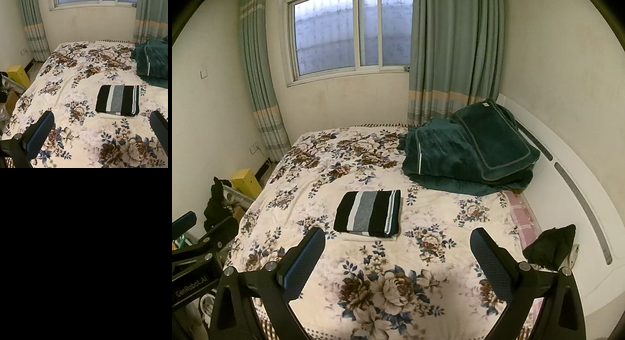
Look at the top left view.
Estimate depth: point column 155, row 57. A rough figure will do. Roughly 82 centimeters.
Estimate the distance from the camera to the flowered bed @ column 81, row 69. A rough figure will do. Roughly 106 centimeters.
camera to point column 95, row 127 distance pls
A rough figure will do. Roughly 68 centimeters.
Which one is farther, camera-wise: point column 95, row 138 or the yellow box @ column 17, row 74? The yellow box @ column 17, row 74.
